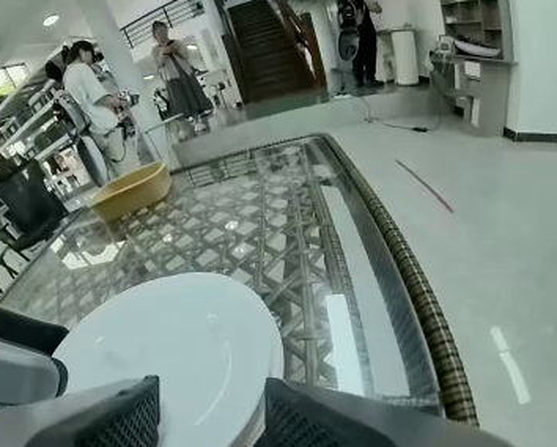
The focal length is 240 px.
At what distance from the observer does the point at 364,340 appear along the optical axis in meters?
0.142

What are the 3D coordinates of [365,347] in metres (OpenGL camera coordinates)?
(0.058, -0.074, -0.138)

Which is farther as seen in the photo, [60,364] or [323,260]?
[323,260]

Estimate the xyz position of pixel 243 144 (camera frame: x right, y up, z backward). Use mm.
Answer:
(-407, 991, -2915)

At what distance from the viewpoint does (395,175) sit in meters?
1.698

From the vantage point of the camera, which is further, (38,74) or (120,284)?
(38,74)

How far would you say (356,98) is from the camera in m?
2.687

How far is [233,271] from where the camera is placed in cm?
22.0

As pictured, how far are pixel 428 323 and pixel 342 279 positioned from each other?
0.231ft

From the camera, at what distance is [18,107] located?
1817 mm

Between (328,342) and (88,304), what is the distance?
0.268 meters

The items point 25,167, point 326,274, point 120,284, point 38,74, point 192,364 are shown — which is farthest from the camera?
point 38,74

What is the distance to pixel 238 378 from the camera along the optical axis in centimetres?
10.1

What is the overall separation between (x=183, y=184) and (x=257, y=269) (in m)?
0.301

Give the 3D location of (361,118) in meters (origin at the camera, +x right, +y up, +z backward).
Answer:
(0.990, 1.218, -2.792)

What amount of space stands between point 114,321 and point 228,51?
4890mm

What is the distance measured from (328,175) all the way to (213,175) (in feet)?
0.711

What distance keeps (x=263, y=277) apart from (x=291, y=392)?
0.131 meters

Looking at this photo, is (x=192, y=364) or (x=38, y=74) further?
(x=38, y=74)

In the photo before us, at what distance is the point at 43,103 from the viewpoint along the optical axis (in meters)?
1.777

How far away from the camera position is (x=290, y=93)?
12.979 feet

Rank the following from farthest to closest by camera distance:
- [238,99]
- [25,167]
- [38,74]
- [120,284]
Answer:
[238,99], [38,74], [25,167], [120,284]

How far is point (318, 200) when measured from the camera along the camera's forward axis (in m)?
0.291
